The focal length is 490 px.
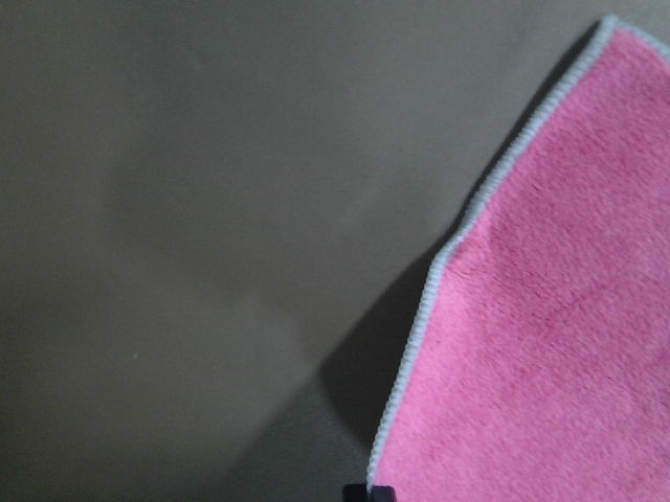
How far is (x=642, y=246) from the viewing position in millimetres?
197

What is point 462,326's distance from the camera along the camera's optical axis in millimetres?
204

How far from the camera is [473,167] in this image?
200 mm

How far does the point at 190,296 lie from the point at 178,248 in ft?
0.07

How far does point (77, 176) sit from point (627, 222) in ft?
0.74

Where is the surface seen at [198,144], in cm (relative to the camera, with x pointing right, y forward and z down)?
(-5.6, 19.8, -4.4)

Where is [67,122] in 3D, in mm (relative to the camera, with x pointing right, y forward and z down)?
(-108, 196, -53)

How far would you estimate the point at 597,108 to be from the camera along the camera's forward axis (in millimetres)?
194

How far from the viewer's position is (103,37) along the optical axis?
19.2 cm

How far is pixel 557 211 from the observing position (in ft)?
0.65

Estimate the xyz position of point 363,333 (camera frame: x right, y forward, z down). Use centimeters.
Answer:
(1.2, 21.0, 3.4)

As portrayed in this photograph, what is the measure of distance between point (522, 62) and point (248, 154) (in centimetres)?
11.6

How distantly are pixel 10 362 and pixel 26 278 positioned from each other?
0.126ft

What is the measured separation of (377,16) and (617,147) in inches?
4.29

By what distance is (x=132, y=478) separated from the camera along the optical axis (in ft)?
0.72

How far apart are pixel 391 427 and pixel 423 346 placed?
3.6 centimetres

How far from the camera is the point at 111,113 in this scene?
196 millimetres

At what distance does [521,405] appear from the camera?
0.681 ft
